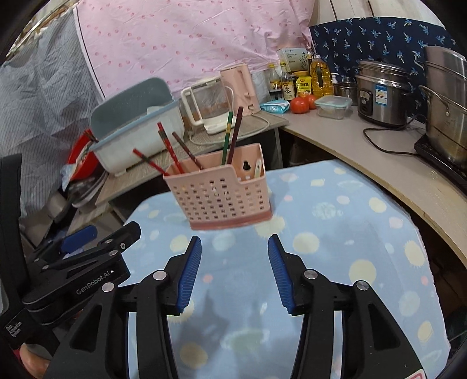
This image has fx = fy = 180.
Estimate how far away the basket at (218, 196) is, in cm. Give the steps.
Actual size ≈ 17.7 cm
Opposite edges: (176, 200), (266, 180)
Size in pixels = √((266 − 176)² + (200 − 180)²) = 92 px
Depth = focal length × actual size ÷ size in pixels = 180 × 17.7 ÷ 92 = 34.6 cm
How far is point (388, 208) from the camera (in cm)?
29.2
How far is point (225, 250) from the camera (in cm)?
33.5
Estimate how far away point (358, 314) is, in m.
0.047
